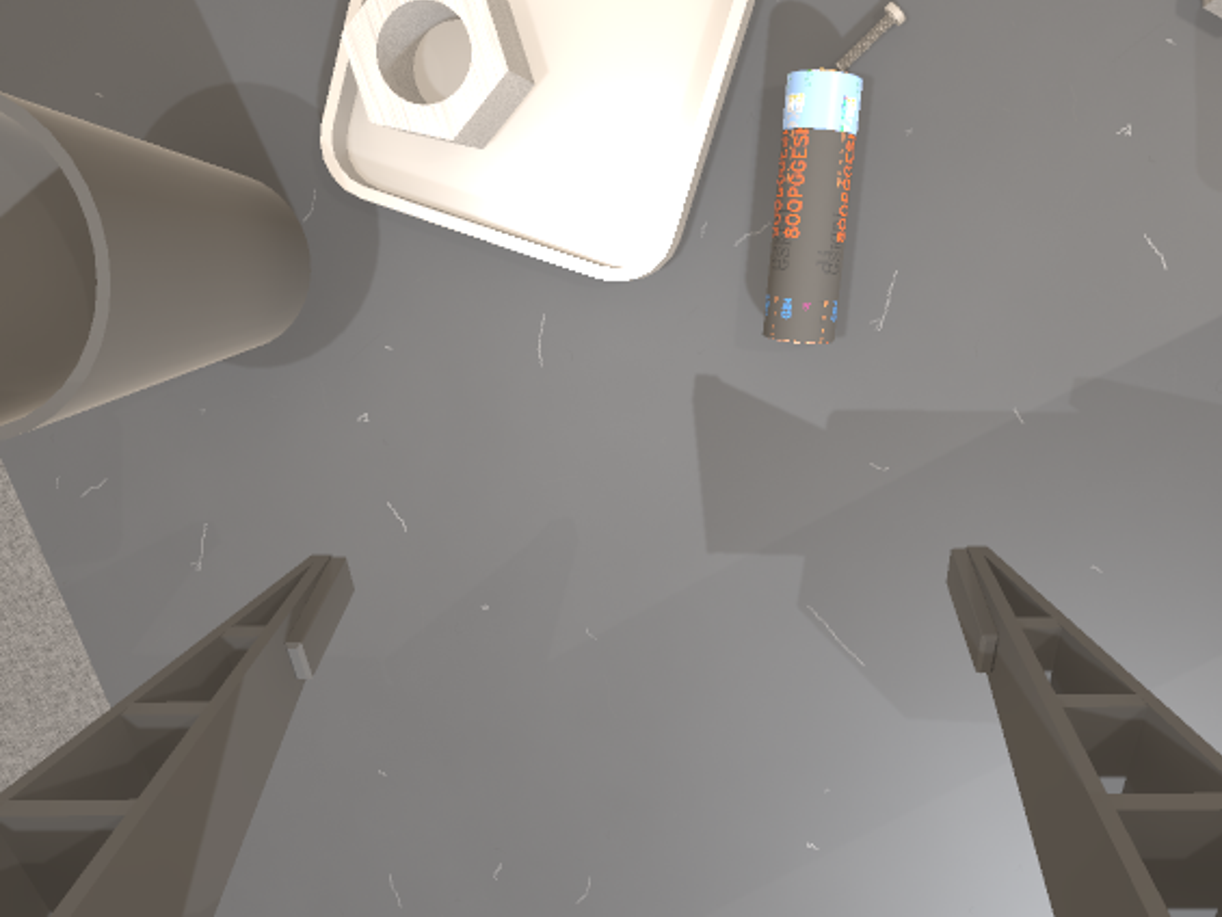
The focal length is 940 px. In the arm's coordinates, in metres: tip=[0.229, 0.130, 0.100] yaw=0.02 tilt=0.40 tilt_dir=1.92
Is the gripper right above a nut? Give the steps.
Nut: at (399, 40)
Going straight down, the gripper lands at: (745, 413)
Offset right in the image ≈ -0.087 m
Offset up in the image ≈ 0.100 m
Image right, in the arm's axes = (cos(yaw), sin(yaw)) = (cos(0.02), sin(0.02)) = (1.000, 0.020)
Image up, in the arm's axes = (-sin(yaw), cos(yaw)) = (-0.020, 1.000)
Move = offset right * image right + offset up * image up = -0.087 * (1.000, 0.020) + 0.100 * (-0.020, 1.000) = (-0.089, 0.098) m
Target = tip + move = (0.229, 0.130) + (-0.089, 0.098) = (0.140, 0.228) m
Distance to move = sqrt((-0.089)^2 + 0.098^2) = 0.132 m
Lined up (within 0.02 m)? 0.132 >= 0.02, so no
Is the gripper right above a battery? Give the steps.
Battery: at (812, 206)
Going straight down, the gripper lands at: (745, 413)
Offset right in the image ≈ 0.018 m
Offset up in the image ≈ 0.055 m
Image right, in the arm's axes = (cos(yaw), sin(yaw)) = (cos(0.02), sin(0.02)) = (1.000, 0.020)
Image up, in the arm's axes = (-sin(yaw), cos(yaw)) = (-0.020, 1.000)
Move = offset right * image right + offset up * image up = 0.018 * (1.000, 0.020) + 0.055 * (-0.020, 1.000) = (0.017, 0.055) m
Target = tip + move = (0.229, 0.130) + (0.017, 0.055) = (0.246, 0.185) m
Distance to move = sqrt(0.017^2 + 0.055^2) = 0.058 m
Lined up (within 0.02 m)? 0.058 >= 0.02, so no
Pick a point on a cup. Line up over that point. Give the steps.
Cup: at (158, 264)
Going straight down, the gripper lands at: (745, 413)
Offset right in the image ≈ -0.116 m
Offset up in the image ≈ 0.043 m
Image right, in the arm's axes = (cos(yaw), sin(yaw)) = (cos(0.02), sin(0.02)) = (1.000, 0.020)
Image up, in the arm's axes = (-sin(yaw), cos(yaw)) = (-0.020, 1.000)
Move = offset right * image right + offset up * image up = -0.116 * (1.000, 0.020) + 0.043 * (-0.020, 1.000) = (-0.117, 0.041) m
Target = tip + move = (0.229, 0.130) + (-0.117, 0.041) = (0.112, 0.171) m
Distance to move = sqrt((-0.117)^2 + 0.041^2) = 0.124 m
Lined up already (within 0.02 m)? 0.124 >= 0.02, so no
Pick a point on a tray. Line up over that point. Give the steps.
Tray: at (598, 55)
Going straight down, the gripper lands at: (745, 413)
Offset right in the image ≈ -0.037 m
Offset up in the image ≈ 0.096 m
Image right, in the arm's axes = (cos(yaw), sin(yaw)) = (cos(0.02), sin(0.02)) = (1.000, 0.020)
Image up, in the arm's axes = (-sin(yaw), cos(yaw)) = (-0.020, 1.000)
Move = offset right * image right + offset up * image up = -0.037 * (1.000, 0.020) + 0.096 * (-0.020, 1.000) = (-0.039, 0.095) m
Target = tip + move = (0.229, 0.130) + (-0.039, 0.095) = (0.190, 0.225) m
Distance to move = sqrt((-0.039)^2 + 0.095^2) = 0.103 m
Lined up already (within 0.02 m)? 0.103 >= 0.02, so no
